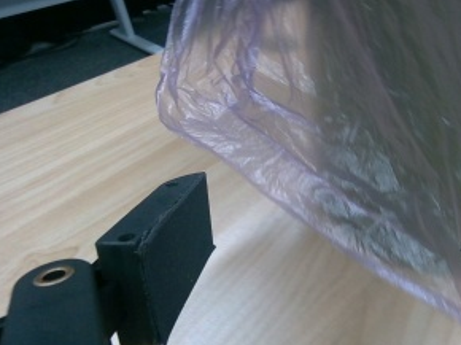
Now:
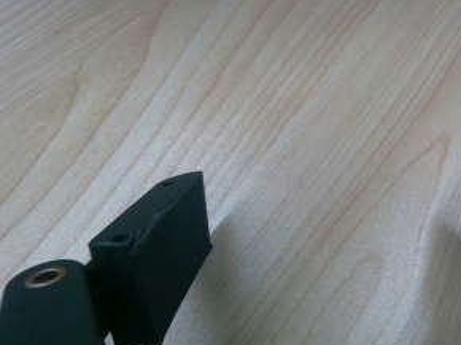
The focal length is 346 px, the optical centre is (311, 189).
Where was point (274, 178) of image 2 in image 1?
out of view
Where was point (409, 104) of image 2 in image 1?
out of view
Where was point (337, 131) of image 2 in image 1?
out of view
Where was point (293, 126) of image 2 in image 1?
out of view
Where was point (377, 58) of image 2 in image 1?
out of view
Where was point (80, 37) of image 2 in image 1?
out of view
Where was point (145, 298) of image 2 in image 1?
on the gripper
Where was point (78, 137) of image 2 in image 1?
out of view
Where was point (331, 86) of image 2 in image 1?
out of view
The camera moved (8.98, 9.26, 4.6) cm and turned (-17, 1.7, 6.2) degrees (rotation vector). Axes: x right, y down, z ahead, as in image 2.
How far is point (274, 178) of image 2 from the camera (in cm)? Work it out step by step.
Same point in image 1: out of view, so can't triangulate
Depth by eye ≈ 11.3 cm
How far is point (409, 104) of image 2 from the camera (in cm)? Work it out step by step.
Same point in image 1: out of view, so can't triangulate
Depth by eye ≈ 12.7 cm
